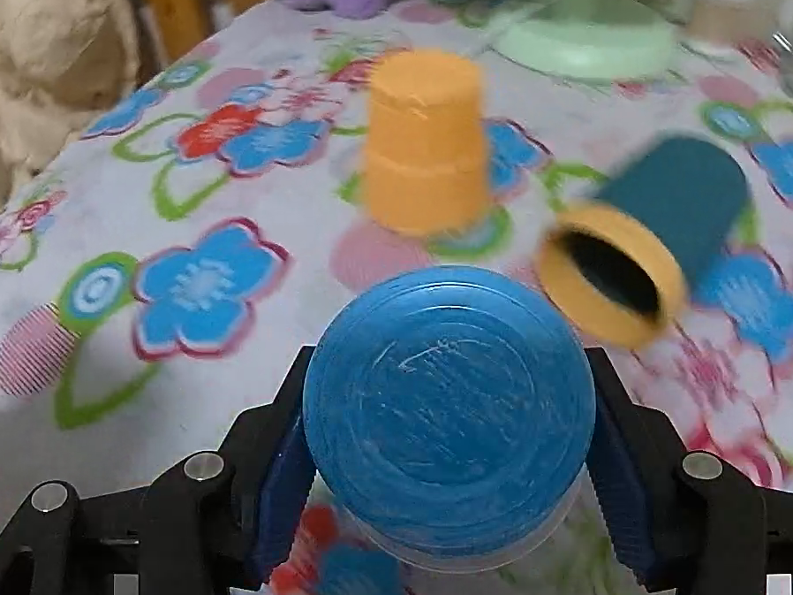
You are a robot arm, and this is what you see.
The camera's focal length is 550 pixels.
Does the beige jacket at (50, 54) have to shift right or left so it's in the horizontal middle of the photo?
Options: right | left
right
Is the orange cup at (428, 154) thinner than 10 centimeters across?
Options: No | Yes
Yes
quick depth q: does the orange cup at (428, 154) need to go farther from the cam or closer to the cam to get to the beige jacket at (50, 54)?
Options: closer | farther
farther
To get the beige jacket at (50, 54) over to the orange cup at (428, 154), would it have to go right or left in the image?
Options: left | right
right
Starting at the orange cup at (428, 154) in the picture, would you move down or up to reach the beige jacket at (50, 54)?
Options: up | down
up
